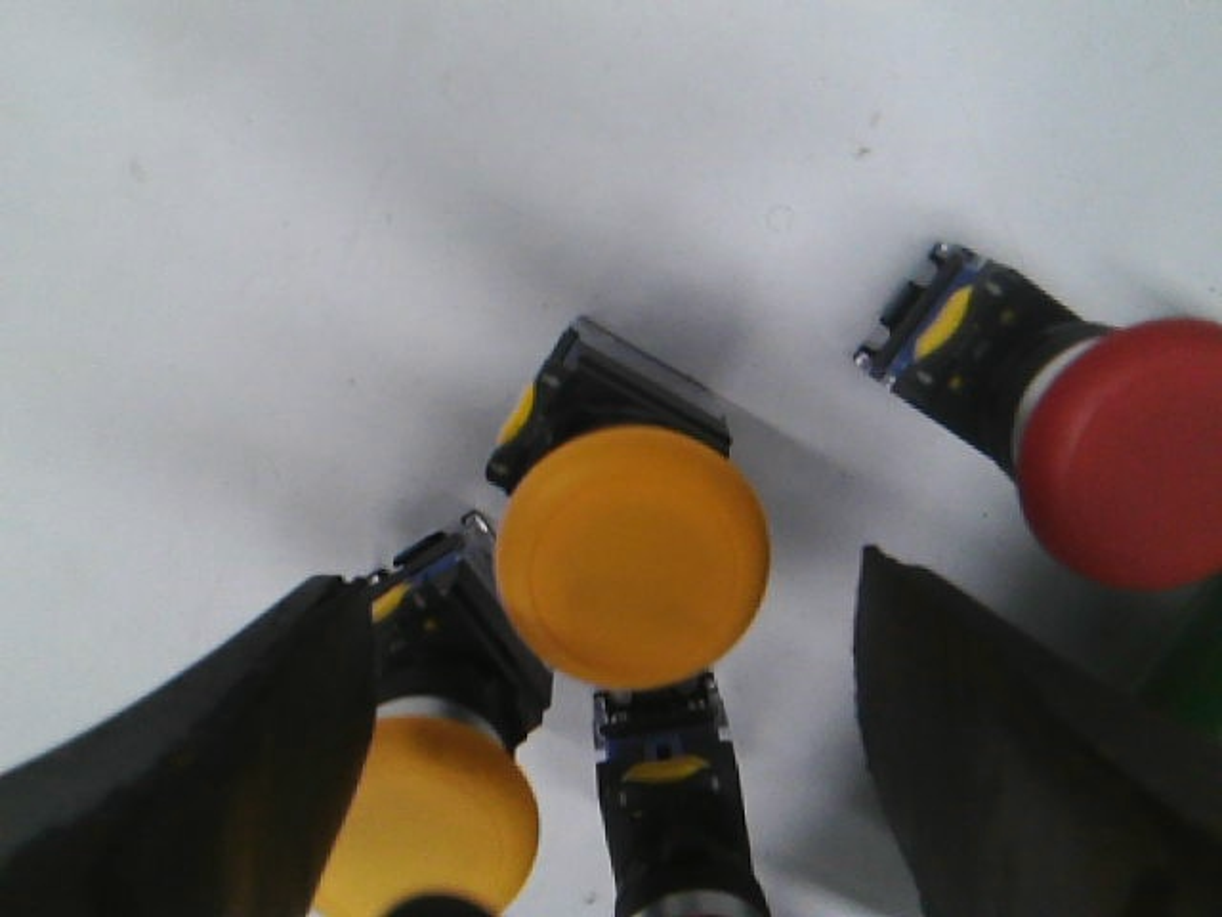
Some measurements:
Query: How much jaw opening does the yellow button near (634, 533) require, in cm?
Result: 3.8 centimetres
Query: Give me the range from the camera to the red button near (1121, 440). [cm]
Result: 12.7 centimetres
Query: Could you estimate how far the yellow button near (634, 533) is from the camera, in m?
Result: 0.128 metres
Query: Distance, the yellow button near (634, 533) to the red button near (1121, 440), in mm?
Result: 67 millimetres
